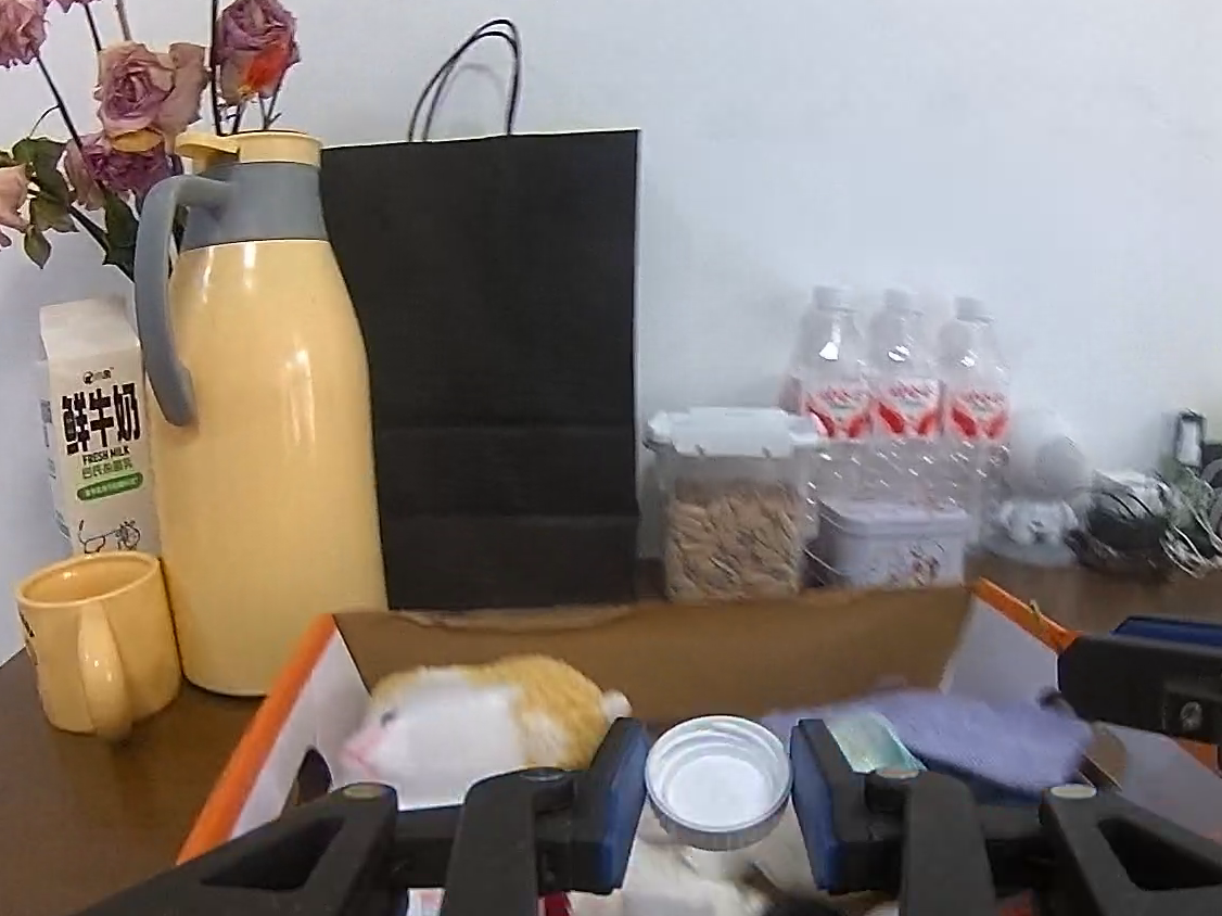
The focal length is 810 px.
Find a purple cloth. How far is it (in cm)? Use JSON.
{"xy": [956, 729], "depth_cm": 29.5}
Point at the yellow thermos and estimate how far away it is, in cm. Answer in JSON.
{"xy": [256, 465], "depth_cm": 36.9}
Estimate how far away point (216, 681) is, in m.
0.389
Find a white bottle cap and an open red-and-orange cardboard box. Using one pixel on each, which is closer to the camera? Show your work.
White bottle cap: at (717, 783), depth ≈ 13.6 cm
Open red-and-orange cardboard box: at (277, 724), depth ≈ 24.7 cm
Comparison: 13.6 < 24.7
Closer to the camera: white bottle cap
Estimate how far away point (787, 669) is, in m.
0.397
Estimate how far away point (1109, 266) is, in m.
0.688
